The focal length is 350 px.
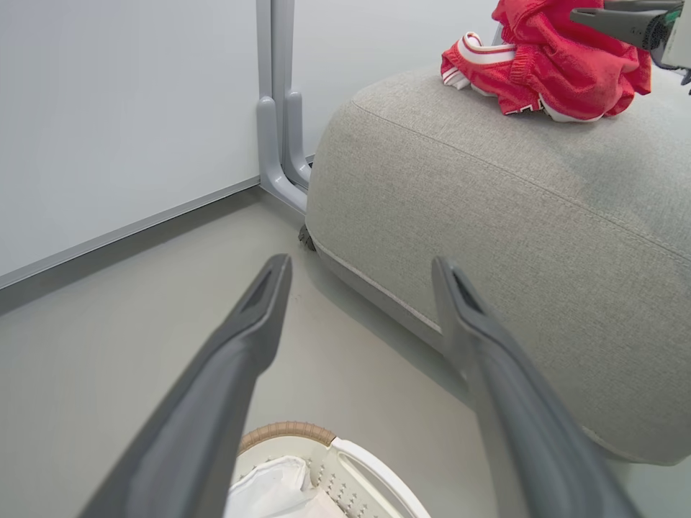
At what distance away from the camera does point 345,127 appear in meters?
0.436

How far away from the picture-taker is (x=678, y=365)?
29.2cm

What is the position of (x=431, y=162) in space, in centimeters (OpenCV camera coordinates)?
(9.4, -10.5, 37.5)

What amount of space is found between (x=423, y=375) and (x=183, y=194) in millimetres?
506

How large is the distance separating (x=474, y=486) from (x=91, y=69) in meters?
0.703

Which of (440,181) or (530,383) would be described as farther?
(440,181)

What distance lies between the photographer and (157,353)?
1.644ft

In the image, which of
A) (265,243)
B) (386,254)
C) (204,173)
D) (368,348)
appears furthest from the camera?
(265,243)

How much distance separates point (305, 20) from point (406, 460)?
72.6cm

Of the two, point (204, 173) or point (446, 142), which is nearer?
point (446, 142)

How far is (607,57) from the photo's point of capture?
327mm

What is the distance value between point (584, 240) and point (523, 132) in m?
0.133

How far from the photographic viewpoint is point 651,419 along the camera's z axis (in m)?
0.324

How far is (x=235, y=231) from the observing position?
0.712m

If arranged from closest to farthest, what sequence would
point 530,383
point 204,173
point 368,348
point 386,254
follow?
point 530,383 < point 386,254 < point 368,348 < point 204,173

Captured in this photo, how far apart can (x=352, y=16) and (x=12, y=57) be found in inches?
22.67

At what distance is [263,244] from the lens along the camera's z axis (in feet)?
2.280

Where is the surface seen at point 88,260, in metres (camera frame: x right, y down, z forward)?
(-0.446, 0.002, 0.606)

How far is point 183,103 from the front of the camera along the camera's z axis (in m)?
0.532

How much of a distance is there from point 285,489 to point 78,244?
462mm

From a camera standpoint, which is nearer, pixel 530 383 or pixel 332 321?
pixel 530 383

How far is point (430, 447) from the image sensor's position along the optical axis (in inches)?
18.04

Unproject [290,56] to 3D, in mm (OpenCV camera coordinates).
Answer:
(-101, -377, 635)
